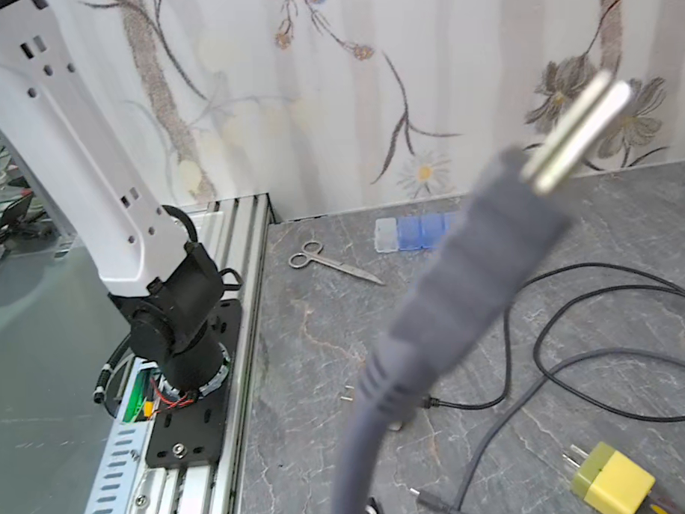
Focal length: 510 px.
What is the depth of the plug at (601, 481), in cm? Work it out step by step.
Real size ≈ 4.5 cm
Edge pixels: (587, 502), (622, 453)
Size in pixels = √((622 - 587)² + (502 - 453)²) = 60 px
Distance = focal length · real size / size in pixels = 510 · 4.5 / 60 = 38.2 cm
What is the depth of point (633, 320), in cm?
50.9
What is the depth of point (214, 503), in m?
0.445
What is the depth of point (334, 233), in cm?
68.1
